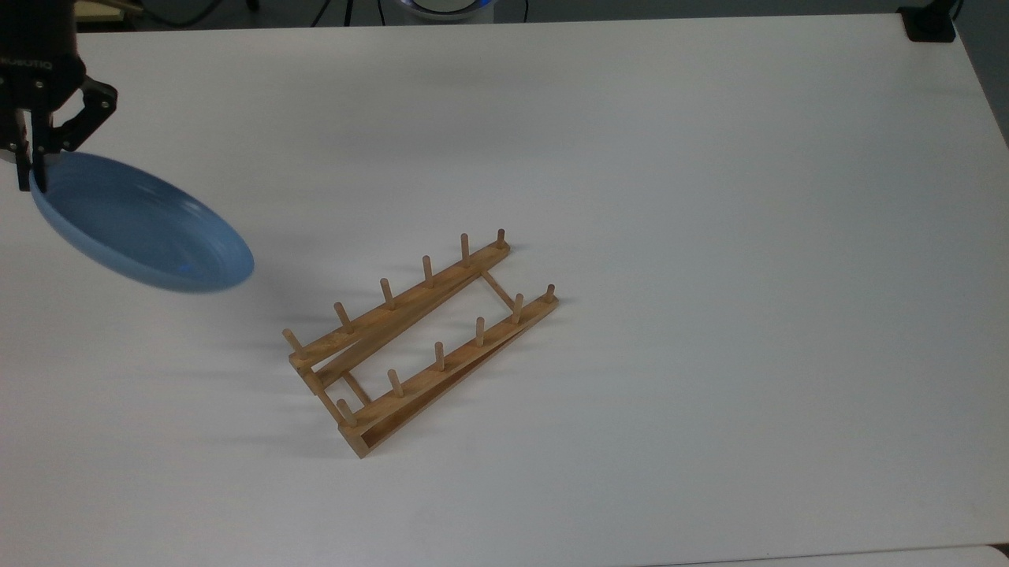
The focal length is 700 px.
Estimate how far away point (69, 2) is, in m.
0.51
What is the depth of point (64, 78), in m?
0.54
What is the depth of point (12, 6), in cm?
47.5
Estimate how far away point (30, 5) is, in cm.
47.9
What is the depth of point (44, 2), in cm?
48.5
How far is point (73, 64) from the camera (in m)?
0.53
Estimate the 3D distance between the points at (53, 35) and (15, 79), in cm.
5.6
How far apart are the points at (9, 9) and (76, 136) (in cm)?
11.3
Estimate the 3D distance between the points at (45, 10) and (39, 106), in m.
0.08
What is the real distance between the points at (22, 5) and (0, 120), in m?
0.10
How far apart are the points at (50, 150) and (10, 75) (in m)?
0.07
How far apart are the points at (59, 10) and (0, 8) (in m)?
0.04
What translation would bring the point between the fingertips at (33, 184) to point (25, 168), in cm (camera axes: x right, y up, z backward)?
0.6, 1.1, 1.9
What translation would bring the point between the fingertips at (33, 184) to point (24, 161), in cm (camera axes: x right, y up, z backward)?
0.8, 1.6, 2.4
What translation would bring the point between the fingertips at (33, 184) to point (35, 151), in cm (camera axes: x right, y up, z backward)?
2.1, 2.3, 2.8
